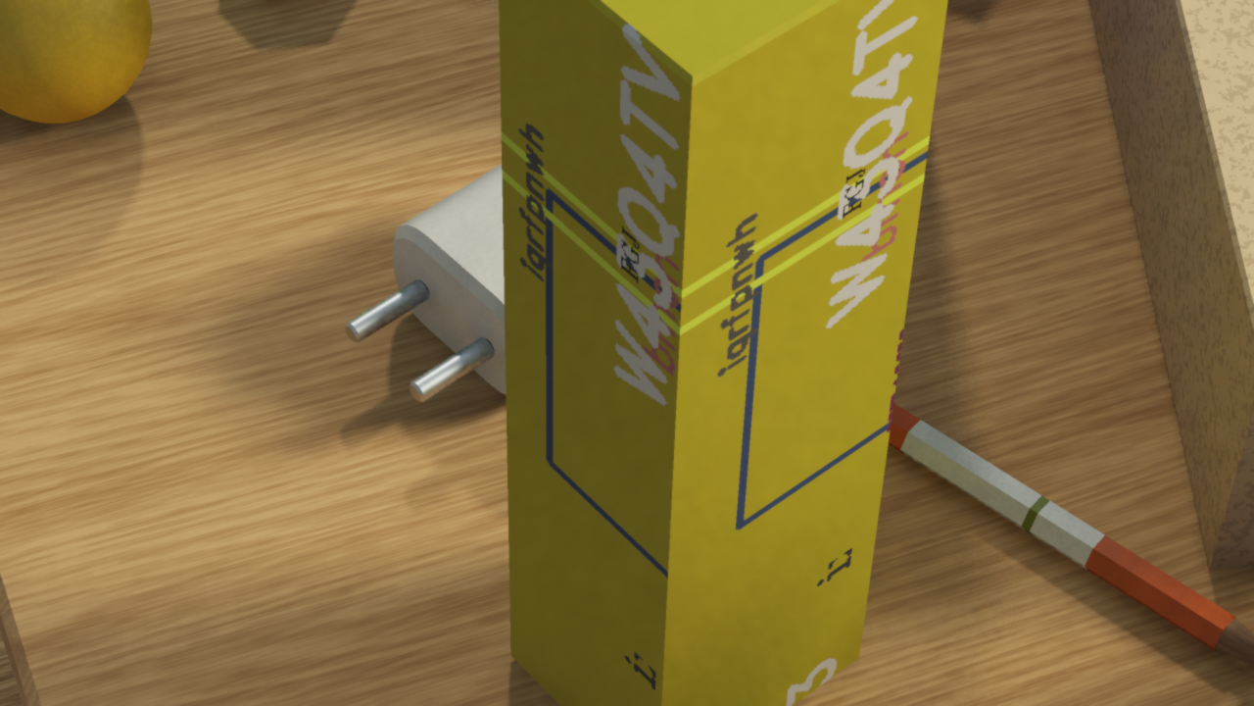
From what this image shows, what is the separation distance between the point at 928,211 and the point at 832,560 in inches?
4.91

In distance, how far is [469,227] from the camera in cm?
55.7

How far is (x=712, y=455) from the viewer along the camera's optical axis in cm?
44.2

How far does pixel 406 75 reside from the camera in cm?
62.0

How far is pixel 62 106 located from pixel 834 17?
0.24 metres

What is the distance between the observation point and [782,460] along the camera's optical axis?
18.03 inches

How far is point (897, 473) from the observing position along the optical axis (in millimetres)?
553

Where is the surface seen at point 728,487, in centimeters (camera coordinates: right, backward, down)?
(1.5, -45.1, 2.0)

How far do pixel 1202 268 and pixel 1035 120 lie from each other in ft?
0.28

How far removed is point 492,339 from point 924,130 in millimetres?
147

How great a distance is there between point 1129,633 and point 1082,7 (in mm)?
163

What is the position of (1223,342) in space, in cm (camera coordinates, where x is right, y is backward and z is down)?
(10.5, -52.6, -0.2)

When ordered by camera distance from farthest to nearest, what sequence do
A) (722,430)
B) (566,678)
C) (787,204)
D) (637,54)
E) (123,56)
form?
(123,56), (566,678), (722,430), (787,204), (637,54)

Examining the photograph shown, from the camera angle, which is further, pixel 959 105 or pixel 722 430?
pixel 959 105

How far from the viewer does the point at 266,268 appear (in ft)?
1.92

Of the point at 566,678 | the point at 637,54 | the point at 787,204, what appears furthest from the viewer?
the point at 566,678

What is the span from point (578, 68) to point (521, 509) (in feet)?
0.36

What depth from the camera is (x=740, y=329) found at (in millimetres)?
424

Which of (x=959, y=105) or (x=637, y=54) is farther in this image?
(x=959, y=105)

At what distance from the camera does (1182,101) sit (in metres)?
0.55

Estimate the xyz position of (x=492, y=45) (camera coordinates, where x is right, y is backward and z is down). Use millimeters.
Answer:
(-28, -626, -64)

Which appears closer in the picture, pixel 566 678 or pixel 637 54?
pixel 637 54

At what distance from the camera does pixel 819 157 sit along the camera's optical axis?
1.344ft
